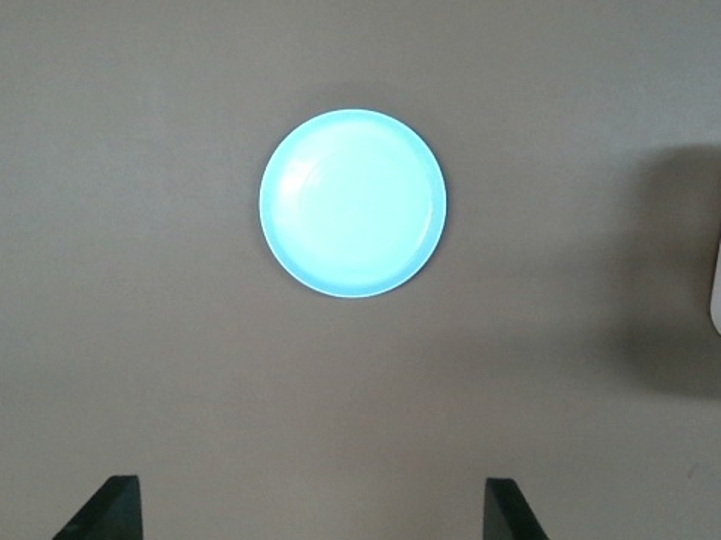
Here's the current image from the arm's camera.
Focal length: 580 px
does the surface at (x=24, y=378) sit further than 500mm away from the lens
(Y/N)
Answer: Y
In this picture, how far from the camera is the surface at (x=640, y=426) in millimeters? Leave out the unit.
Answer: 613
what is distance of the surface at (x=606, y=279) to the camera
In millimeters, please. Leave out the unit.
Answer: 598
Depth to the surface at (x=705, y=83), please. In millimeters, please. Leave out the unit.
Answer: 574
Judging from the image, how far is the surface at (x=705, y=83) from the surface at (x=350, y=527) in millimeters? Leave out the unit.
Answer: 585
